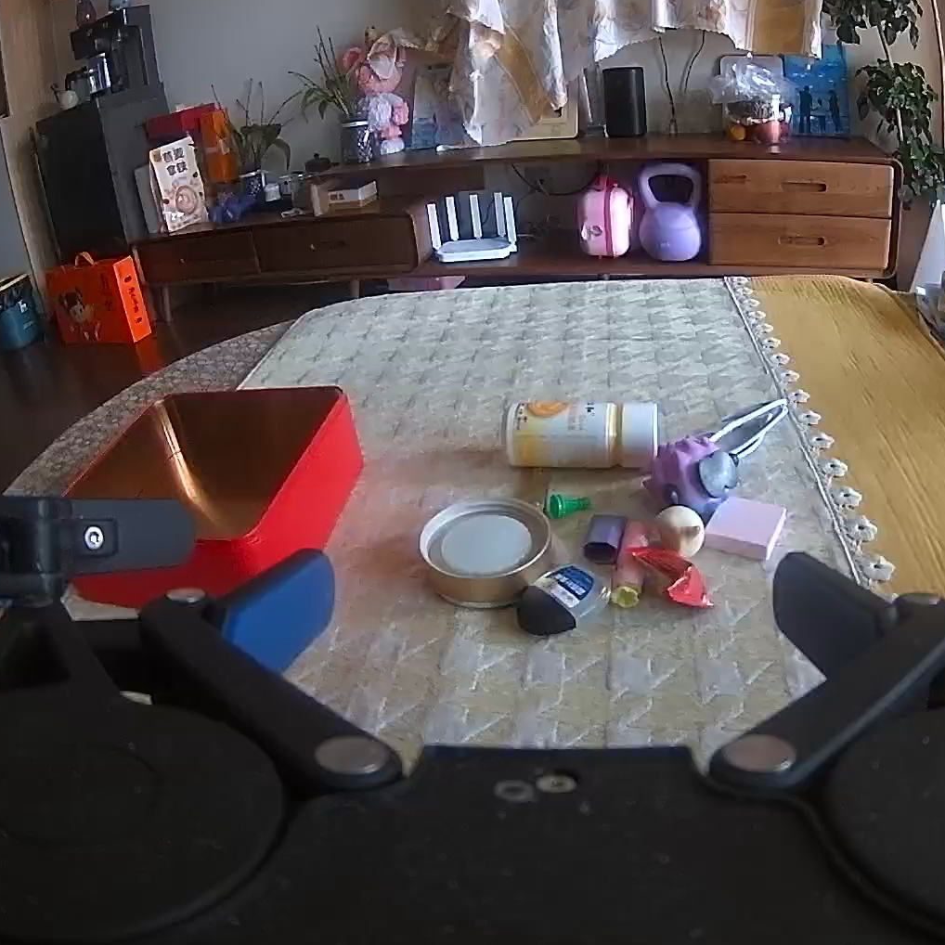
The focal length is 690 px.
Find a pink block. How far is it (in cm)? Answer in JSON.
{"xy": [745, 525], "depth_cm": 39.8}
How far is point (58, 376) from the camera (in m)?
1.993
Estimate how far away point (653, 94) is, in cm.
194.4
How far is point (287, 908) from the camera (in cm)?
3.7
